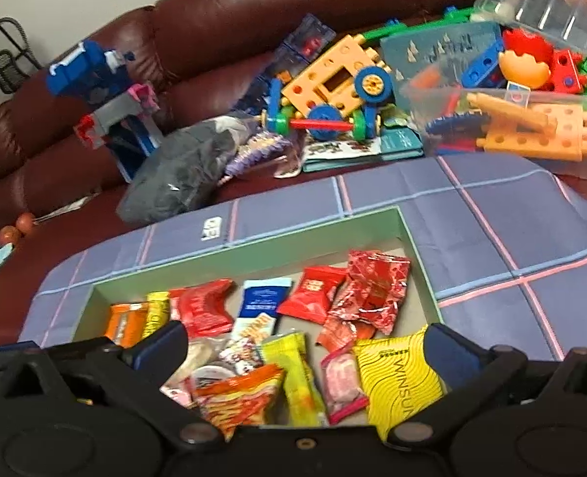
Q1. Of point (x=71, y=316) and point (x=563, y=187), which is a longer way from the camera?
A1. Looking at point (x=71, y=316) and point (x=563, y=187), the one further back is point (x=71, y=316).

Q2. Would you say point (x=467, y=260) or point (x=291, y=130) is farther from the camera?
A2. Given point (x=467, y=260) and point (x=291, y=130), the farther one from the lens is point (x=291, y=130).

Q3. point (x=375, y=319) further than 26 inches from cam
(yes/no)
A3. No.

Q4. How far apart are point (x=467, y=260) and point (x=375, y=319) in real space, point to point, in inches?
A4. The 3D distance between point (x=467, y=260) and point (x=375, y=319) comes to 5.2 inches.

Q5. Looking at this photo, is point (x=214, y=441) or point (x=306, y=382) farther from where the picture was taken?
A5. In this photo, of point (x=214, y=441) and point (x=306, y=382), the more distant one is point (x=306, y=382).

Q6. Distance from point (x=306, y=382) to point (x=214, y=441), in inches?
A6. The actual distance between point (x=214, y=441) and point (x=306, y=382) is close to 9.4 inches.

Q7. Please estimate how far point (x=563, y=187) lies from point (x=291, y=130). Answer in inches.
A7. The real-world distance between point (x=563, y=187) and point (x=291, y=130) is approximately 18.6 inches.

